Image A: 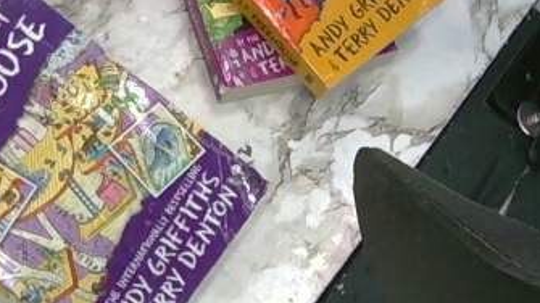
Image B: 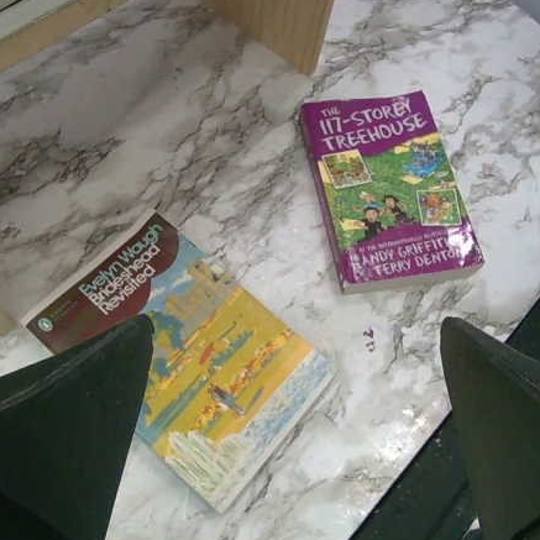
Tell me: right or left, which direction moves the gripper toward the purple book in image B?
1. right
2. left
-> 1.
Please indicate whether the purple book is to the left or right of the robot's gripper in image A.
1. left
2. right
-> 1.
